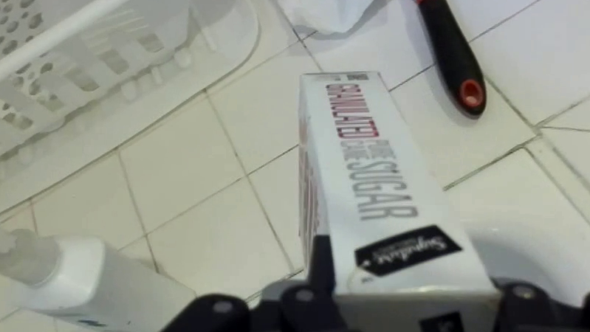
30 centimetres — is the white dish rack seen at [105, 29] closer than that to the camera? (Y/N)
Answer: N
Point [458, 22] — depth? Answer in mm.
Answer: 516
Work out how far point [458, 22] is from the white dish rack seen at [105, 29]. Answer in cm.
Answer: 33.1
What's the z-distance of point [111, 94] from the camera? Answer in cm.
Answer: 61.2
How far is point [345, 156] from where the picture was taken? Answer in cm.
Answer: 18.5
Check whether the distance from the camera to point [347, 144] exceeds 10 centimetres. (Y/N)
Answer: Y
